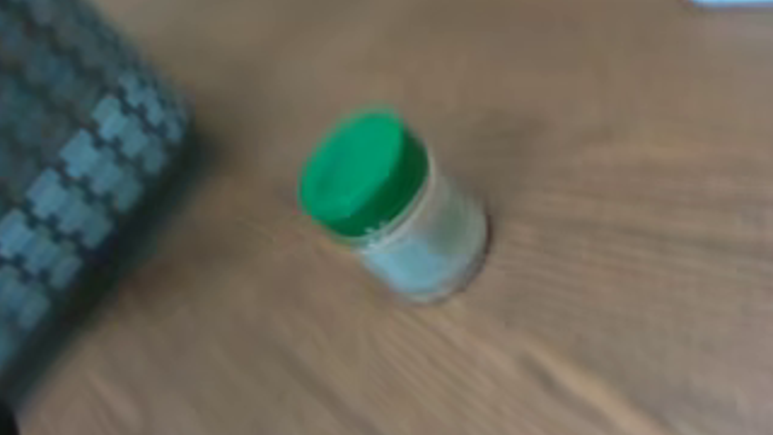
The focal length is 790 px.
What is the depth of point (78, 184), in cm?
58.1
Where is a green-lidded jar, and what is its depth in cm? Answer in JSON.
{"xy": [387, 204], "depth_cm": 36.5}
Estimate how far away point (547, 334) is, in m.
0.361
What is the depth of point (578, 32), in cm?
48.4
